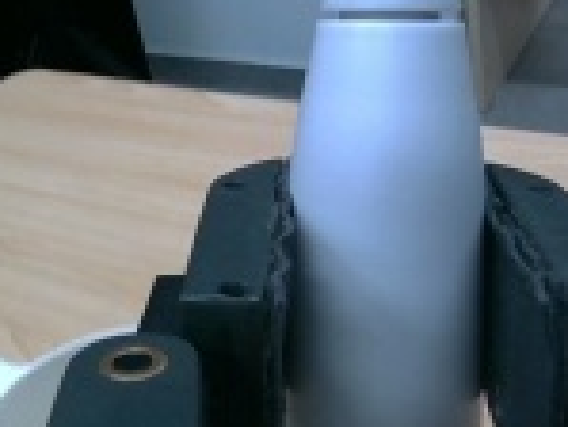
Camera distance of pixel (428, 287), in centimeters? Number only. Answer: 9.2
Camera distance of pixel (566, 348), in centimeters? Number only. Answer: 7.4
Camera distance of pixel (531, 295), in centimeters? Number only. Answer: 8.0
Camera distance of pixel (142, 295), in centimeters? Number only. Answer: 42.1
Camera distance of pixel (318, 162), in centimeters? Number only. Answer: 9.2
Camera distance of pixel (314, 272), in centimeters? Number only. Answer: 9.4
